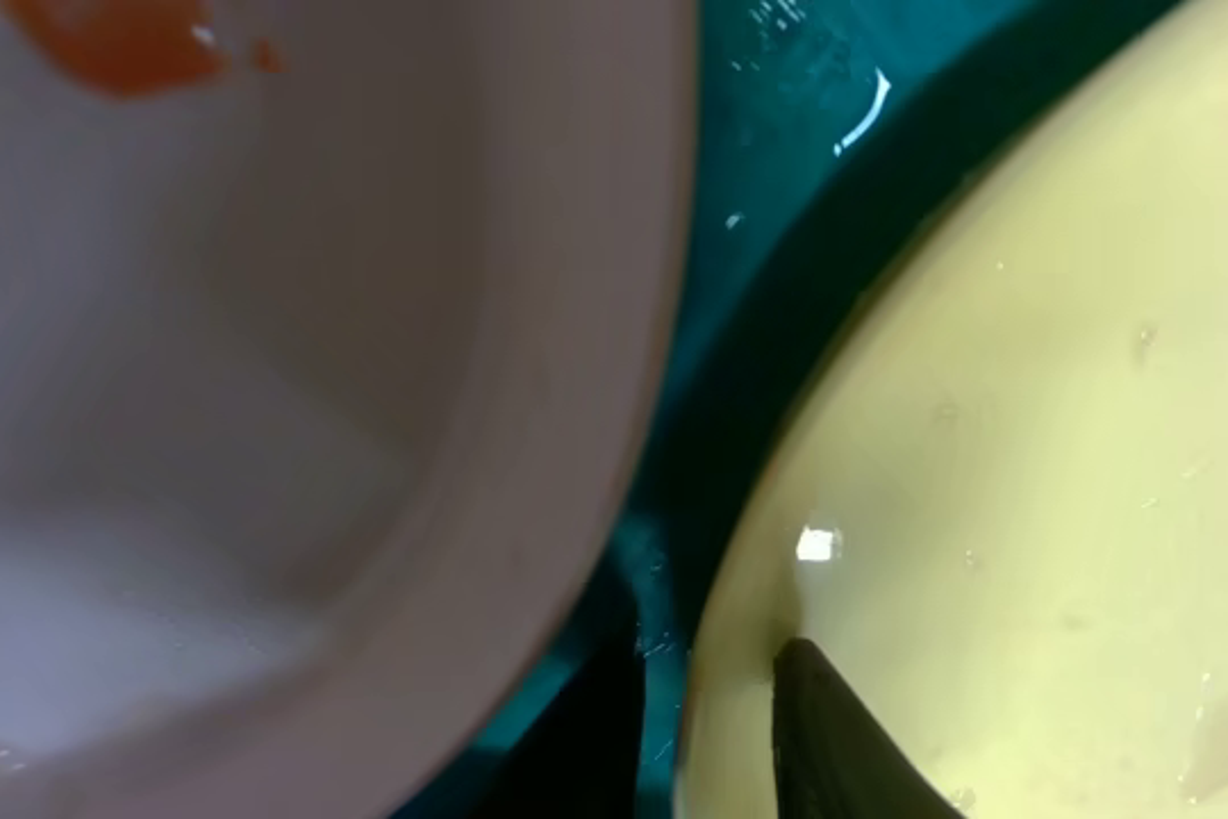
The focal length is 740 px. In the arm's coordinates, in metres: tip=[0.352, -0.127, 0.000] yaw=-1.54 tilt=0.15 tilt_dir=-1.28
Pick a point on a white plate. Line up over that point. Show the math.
White plate: pixel (328, 246)
Where the gripper would land: (701, 672)
Error right in the picture ≈ -0.035 m
Error up in the picture ≈ 0.055 m
Picture right, in the arm's axes = (cos(yaw), sin(yaw)) = (cos(-1.54), sin(-1.54)) = (0.031, -1.000)
Picture up, in the arm's axes = (-sin(yaw), cos(yaw)) = (1.000, 0.031)
Move = error right × picture right + error up × picture up = -0.035 × (0.031, -1.000) + 0.055 × (1.000, 0.031) = (0.054, 0.037) m
Target = tip + move = (0.352, -0.127) + (0.054, 0.037) = (0.406, -0.090) m
Length of the move = √(0.054² + 0.037²) = 0.065 m
Lined up to begin with (within 0.02 m)? 0.065 ≥ 0.02, so no
